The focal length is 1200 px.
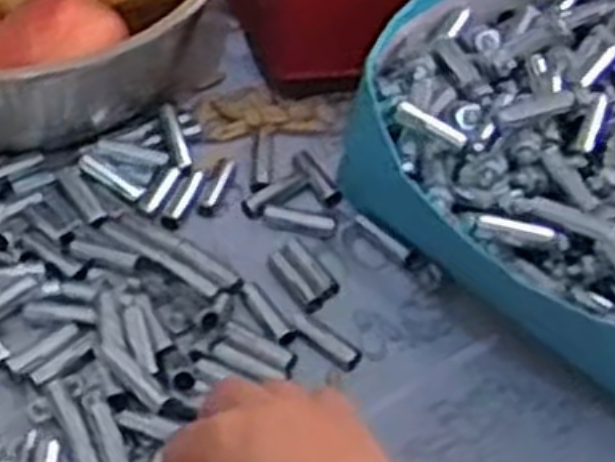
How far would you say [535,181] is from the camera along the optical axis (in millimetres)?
568

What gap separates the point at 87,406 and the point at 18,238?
12.0 cm

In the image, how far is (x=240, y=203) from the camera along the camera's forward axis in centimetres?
65.5

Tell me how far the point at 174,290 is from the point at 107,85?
0.13 meters

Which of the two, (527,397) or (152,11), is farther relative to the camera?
(152,11)

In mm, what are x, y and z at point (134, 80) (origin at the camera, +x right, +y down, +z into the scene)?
(-96, -84, 673)

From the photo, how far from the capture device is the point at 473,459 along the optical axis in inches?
21.46

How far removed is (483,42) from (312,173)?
11.9cm

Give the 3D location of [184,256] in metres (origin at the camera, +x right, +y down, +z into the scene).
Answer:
(-0.063, 0.013, 0.626)

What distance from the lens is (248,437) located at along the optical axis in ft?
1.47

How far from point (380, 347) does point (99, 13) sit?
0.812 feet

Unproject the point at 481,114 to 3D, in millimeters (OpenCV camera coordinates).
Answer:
(87, -58, 591)

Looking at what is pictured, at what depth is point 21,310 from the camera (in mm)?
598

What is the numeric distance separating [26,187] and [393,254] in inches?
8.07

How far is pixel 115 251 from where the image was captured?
2.027 feet

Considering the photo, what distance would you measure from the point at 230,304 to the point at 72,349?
8.0cm

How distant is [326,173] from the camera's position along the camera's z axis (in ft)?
2.19

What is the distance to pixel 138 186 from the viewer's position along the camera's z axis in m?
0.66

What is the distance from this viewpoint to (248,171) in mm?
678
